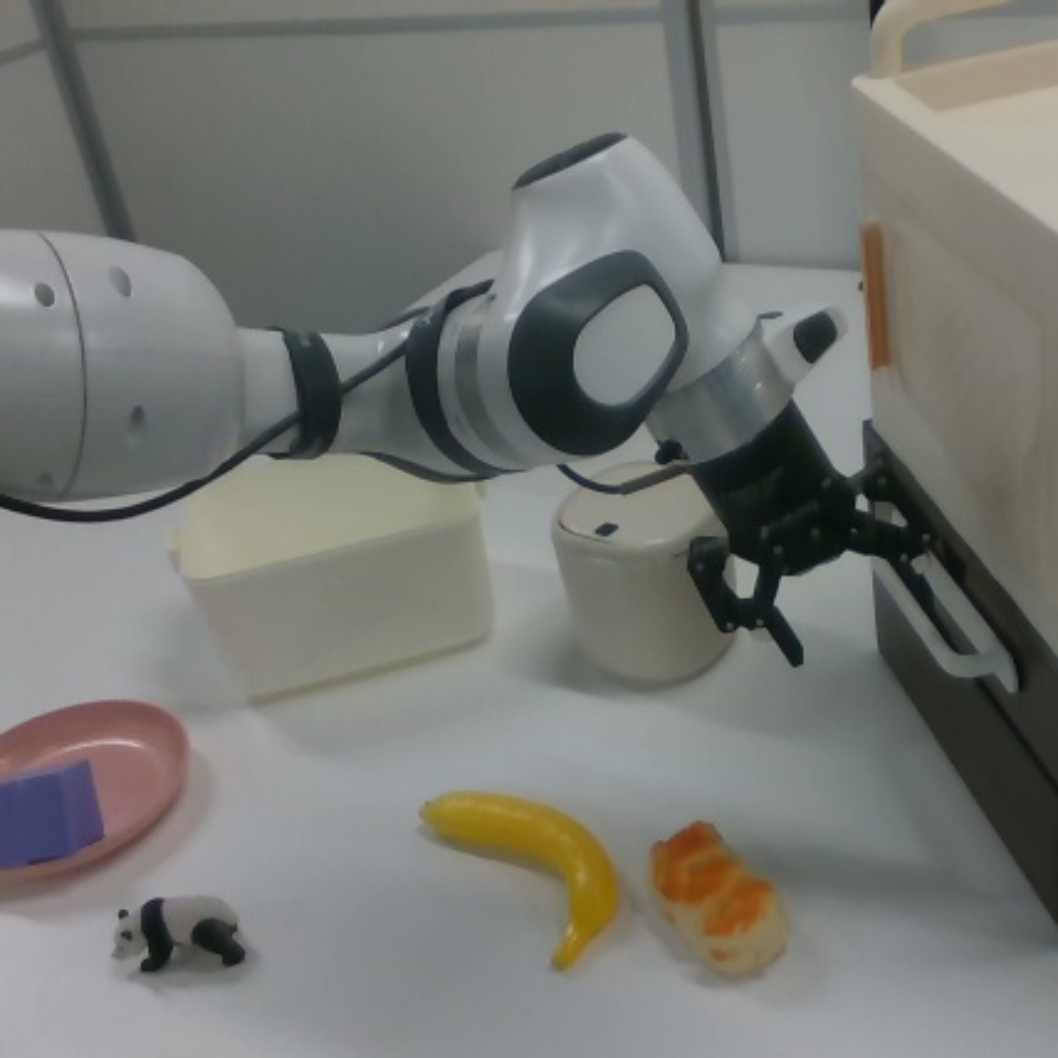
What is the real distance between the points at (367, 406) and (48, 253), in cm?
23.1
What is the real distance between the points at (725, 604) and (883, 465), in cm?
13.3
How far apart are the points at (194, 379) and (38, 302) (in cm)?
6.4
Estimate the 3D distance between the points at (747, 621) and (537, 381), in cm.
26.7
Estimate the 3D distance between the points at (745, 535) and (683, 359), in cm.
13.7
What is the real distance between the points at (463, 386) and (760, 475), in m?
0.18
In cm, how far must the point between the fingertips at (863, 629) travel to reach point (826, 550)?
7.1
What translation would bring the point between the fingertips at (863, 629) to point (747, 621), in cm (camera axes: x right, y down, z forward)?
-7.4, -0.5, -0.5
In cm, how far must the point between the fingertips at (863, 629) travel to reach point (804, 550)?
7.7
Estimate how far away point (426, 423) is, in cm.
79.3
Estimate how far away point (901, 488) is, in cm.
87.5
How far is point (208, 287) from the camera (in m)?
0.62
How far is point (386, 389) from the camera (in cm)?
80.2
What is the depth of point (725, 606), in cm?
92.9
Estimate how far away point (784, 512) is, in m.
0.86
